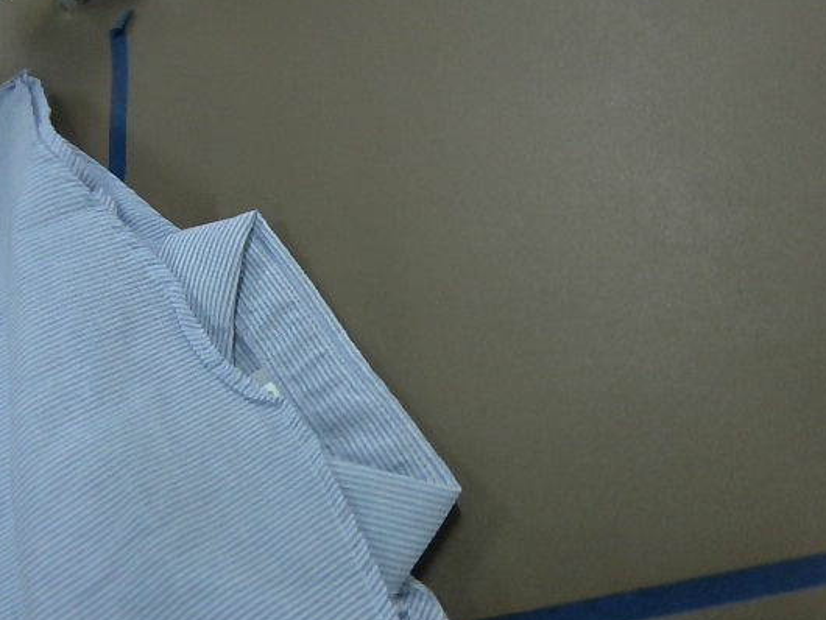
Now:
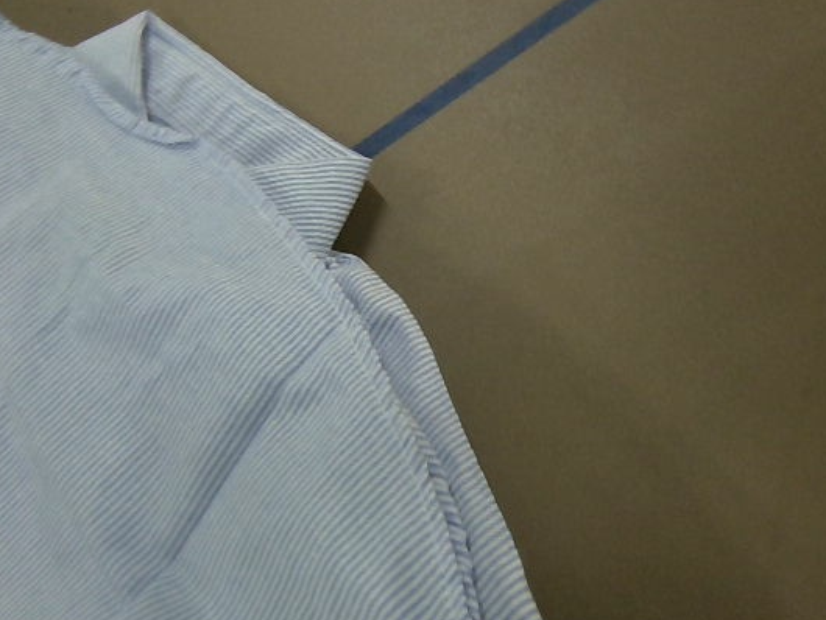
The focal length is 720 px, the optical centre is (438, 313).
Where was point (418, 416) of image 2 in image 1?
out of view
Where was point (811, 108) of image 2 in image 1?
out of view
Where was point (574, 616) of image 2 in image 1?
out of view
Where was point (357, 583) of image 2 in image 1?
out of view
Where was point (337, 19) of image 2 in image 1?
[540, 436]
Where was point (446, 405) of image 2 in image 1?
out of view
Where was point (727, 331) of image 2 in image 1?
out of view
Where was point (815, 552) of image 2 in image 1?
out of view
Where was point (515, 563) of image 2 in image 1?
out of view
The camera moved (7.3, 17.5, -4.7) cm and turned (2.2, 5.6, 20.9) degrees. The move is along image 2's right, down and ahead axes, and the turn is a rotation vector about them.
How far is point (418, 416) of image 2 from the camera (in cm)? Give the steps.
Same point in image 1: out of view, so can't triangulate
Depth ≈ 25.3 cm
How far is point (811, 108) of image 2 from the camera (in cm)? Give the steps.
Same point in image 1: out of view, so can't triangulate
Depth ≈ 25.5 cm
